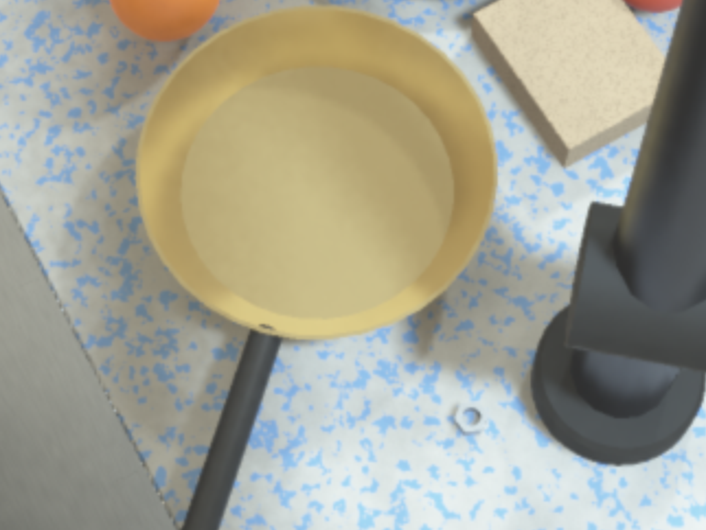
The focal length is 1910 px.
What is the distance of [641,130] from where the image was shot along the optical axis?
4.330 ft

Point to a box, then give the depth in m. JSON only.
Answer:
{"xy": [573, 58], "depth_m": 1.300}

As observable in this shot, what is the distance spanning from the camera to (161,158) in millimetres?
1283

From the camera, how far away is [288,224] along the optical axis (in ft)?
4.24

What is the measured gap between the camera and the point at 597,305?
40.97 inches

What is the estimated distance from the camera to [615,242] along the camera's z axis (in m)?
1.04

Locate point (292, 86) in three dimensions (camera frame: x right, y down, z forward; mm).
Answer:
(-42, -125, 1326)

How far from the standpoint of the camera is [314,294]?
127.4 centimetres

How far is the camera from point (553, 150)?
130.7 centimetres

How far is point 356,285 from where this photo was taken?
1.28m

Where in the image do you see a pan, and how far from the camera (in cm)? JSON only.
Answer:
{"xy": [308, 198], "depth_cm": 129.8}

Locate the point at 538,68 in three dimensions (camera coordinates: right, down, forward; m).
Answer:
(0.126, -0.133, 1.297)
